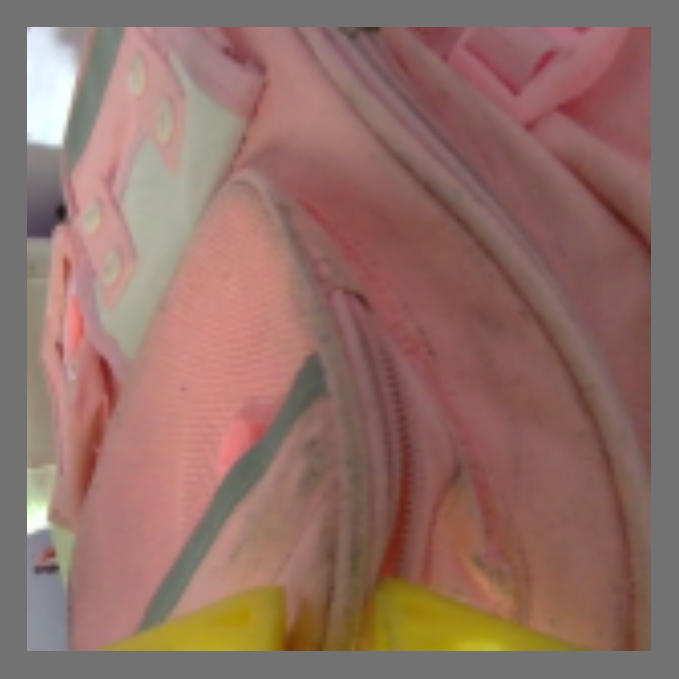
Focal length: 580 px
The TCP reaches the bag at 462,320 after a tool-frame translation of 3 cm right, 3 cm up and 4 cm forward.
